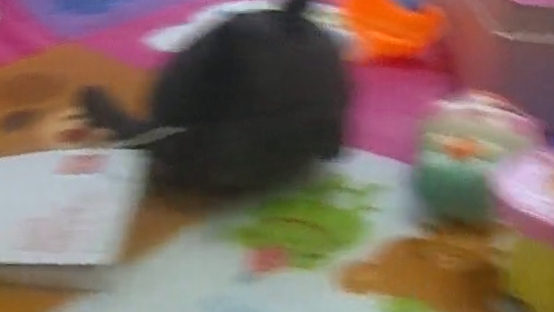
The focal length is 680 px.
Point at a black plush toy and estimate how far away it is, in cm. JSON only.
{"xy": [249, 103], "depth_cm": 23.4}
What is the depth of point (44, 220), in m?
0.217
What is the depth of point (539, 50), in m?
0.297
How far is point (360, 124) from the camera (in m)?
0.317
